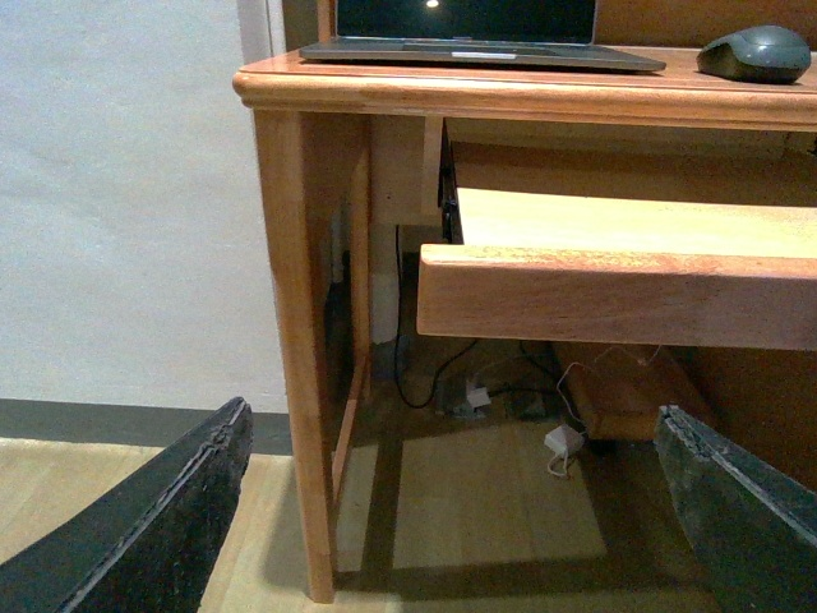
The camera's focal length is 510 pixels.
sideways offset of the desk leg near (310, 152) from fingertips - 9.1 centimetres left
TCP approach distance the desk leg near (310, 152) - 36.5 centimetres
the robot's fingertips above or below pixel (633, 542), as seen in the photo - above
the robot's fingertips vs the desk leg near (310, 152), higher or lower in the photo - lower
